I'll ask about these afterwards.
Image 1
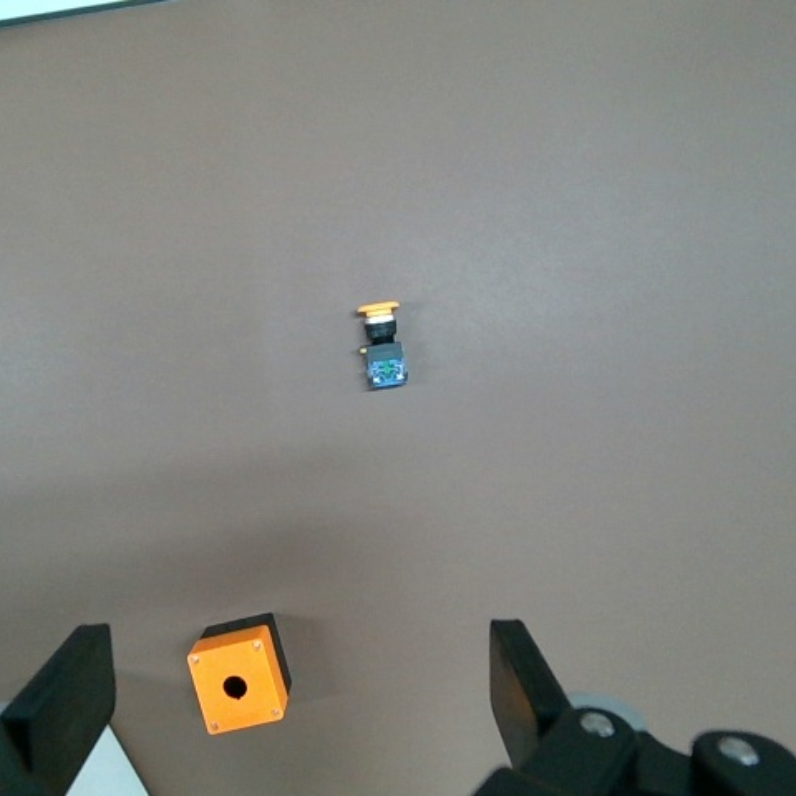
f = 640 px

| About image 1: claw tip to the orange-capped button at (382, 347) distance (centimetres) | 43.6 |
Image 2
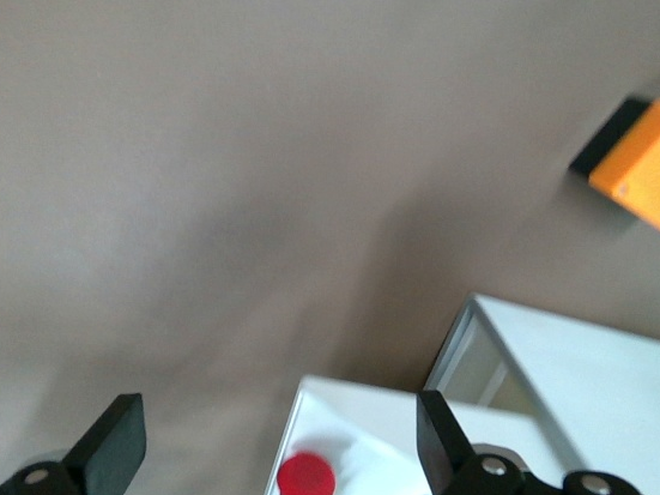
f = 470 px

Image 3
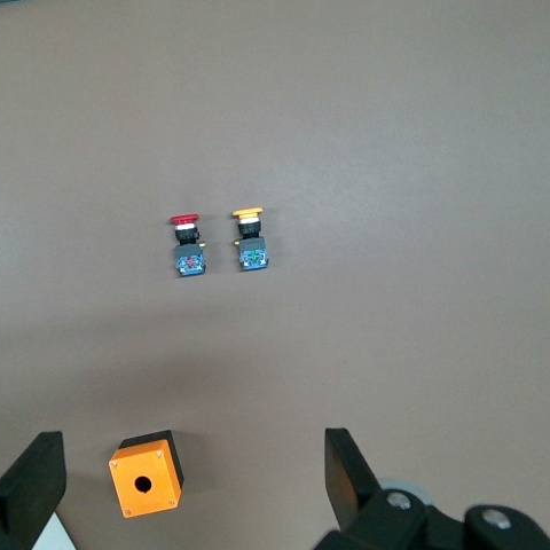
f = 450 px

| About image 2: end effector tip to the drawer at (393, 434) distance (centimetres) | 13.8 |
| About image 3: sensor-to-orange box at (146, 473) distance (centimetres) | 55.2 |
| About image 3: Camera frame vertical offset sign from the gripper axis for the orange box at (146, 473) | down |
